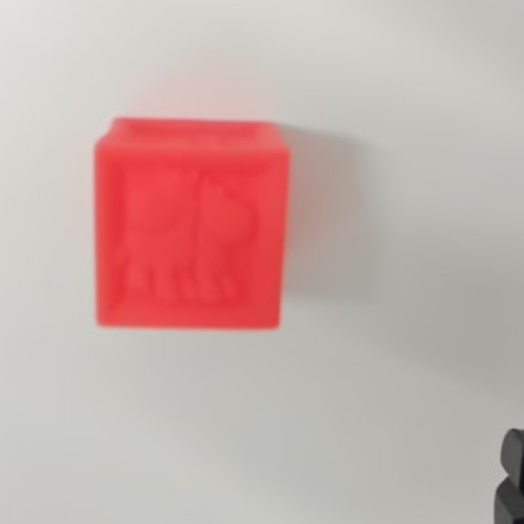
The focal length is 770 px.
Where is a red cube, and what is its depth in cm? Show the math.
Position in the image: (189, 192)
Edge pixels: (97, 221), (284, 225)
Span in pixels = sqrt((284 - 97)**2 + (225 - 221)**2) = 187 px
Physical span ~ 5.2 cm
Distance = focal length * physical span / span in pixels = 770 * 5.2 / 187 = 21.4 cm
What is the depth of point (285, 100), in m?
0.26
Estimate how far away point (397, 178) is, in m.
0.26
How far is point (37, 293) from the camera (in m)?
0.27
